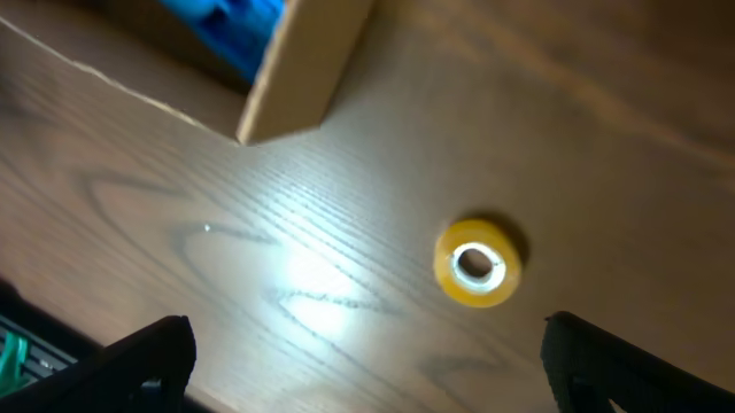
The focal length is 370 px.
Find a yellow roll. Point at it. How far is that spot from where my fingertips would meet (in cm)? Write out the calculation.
Where the fingertips would meet: at (363, 341), depth: about 9.5 cm
Yellow roll: at (476, 291), depth: about 25.3 cm
Forward = object depth - fingertip depth = 25.3 - 9.5 = 15.8 cm
Right of the fingertips: about 7.6 cm
Down from the fingertips: about 2.4 cm
Distance = sqrt(forward^2 + right^2 + down^2) = sqrt(15.8^2 + 7.6^2 + 2.4^2) = 17.7 cm
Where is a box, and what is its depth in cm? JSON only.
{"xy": [121, 39], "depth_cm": 24.0}
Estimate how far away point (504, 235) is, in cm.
24.9
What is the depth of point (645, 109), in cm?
21.5
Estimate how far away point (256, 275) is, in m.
0.31
